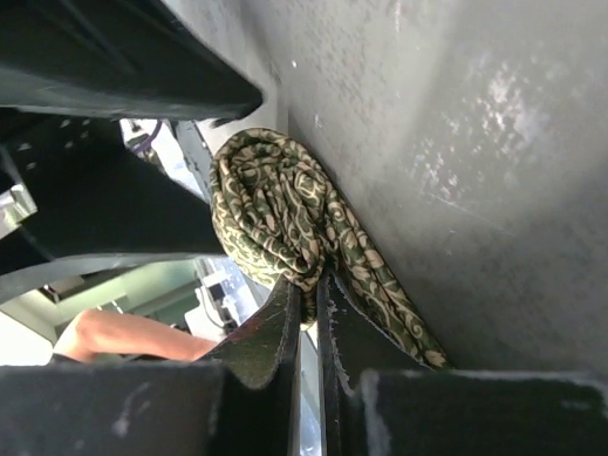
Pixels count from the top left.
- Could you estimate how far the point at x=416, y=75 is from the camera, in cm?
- Roughly 7.6 cm from the viewpoint.
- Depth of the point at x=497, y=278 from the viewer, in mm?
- Around 79 mm.
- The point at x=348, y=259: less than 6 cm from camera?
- no
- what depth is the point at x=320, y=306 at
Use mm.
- Somewhere near 110 mm.
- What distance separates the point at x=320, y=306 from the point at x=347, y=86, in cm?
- I get 5.1 cm.
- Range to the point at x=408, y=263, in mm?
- That's 110 mm.
